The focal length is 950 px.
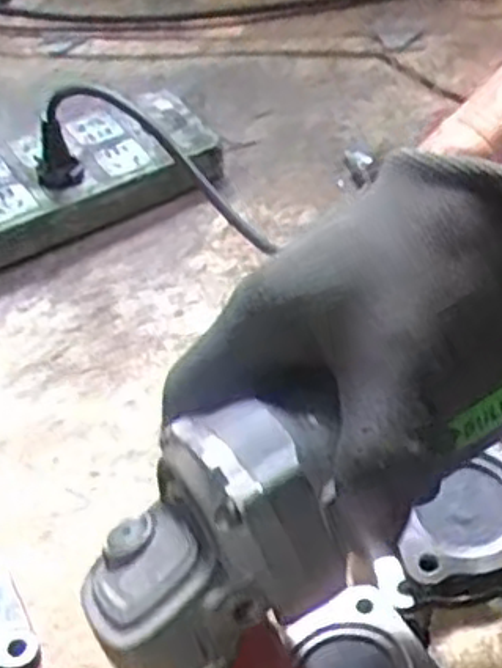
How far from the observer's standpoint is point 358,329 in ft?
0.999

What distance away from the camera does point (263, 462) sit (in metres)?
0.300

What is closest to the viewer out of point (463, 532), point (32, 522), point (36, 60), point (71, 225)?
point (463, 532)

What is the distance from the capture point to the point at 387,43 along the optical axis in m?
0.735

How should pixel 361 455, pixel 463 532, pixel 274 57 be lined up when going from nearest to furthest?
1. pixel 361 455
2. pixel 463 532
3. pixel 274 57

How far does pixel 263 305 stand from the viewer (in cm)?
31.8

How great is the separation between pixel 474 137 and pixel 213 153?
352mm

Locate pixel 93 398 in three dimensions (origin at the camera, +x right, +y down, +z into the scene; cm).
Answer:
(-8.9, 3.7, 53.4)

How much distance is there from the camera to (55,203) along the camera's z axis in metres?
0.622

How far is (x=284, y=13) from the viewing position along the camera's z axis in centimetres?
78.7

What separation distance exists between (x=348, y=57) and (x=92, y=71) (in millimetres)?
222

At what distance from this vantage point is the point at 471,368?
1.037ft

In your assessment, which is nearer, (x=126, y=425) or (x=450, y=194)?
(x=450, y=194)

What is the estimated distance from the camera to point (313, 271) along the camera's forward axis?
1.032 ft

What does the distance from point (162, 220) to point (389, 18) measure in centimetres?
26.0

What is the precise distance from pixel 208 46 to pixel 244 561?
0.565 m

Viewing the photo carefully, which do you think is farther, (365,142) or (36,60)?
(36,60)

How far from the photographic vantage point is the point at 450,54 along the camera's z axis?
714mm

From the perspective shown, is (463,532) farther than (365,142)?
No

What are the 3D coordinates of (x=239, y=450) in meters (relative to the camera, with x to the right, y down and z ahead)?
(-0.004, 0.038, 0.306)

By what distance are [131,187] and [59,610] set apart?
0.298 meters

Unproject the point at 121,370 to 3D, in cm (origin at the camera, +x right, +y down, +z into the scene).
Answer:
(-7.4, 2.1, 54.6)

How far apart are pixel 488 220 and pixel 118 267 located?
345 millimetres
